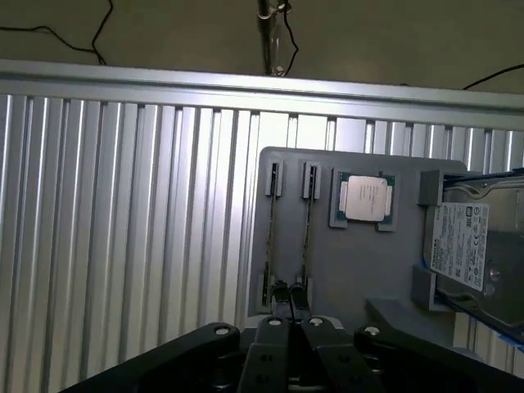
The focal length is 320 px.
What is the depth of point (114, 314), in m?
0.33
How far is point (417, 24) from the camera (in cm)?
119.7
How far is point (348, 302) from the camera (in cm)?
31.8
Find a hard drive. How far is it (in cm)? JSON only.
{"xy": [473, 237], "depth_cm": 23.3}
